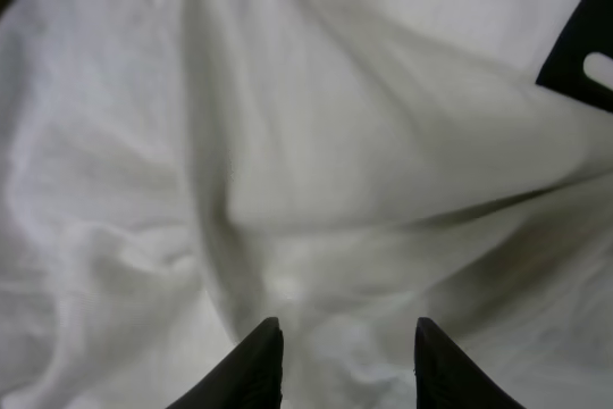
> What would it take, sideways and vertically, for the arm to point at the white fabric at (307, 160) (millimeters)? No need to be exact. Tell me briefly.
Approximately 13 mm left and 34 mm up.
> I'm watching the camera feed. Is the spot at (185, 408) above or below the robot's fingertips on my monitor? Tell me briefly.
The spot at (185, 408) appears below the robot's fingertips in the photo.
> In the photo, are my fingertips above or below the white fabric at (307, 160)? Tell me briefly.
In the photo, the fingertips are below the white fabric at (307, 160).
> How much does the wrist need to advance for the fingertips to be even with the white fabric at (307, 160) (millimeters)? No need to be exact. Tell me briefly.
About 40 mm along the axis.
